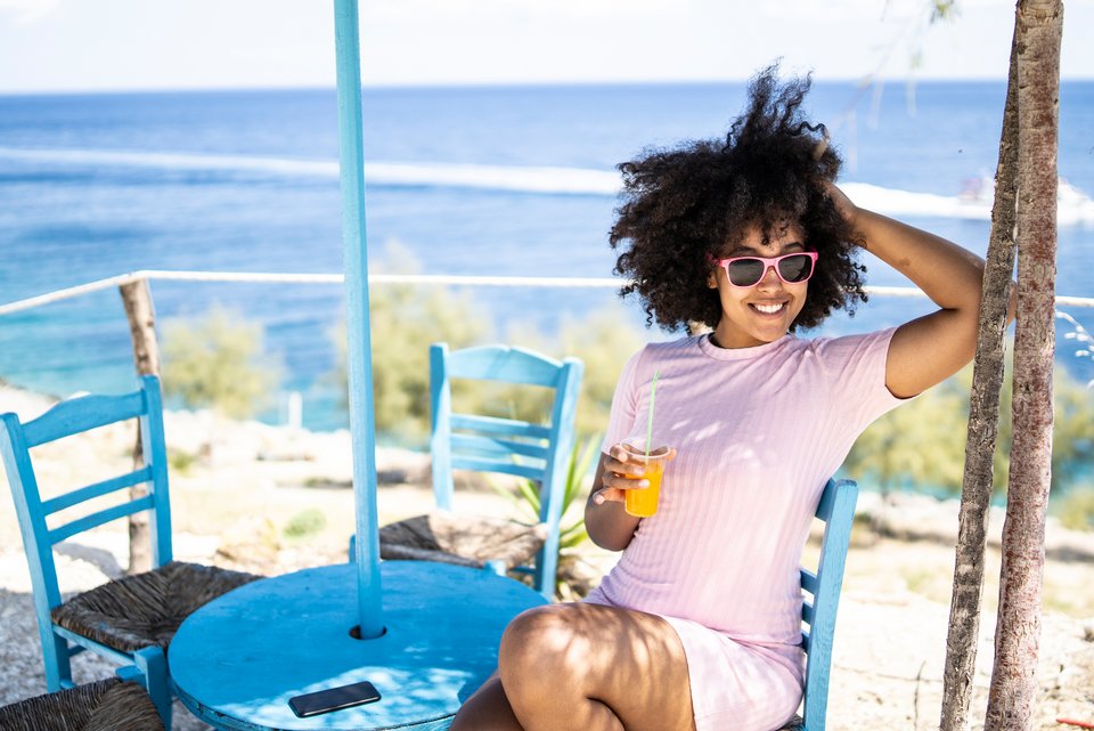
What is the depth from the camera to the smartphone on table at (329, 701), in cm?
189.3
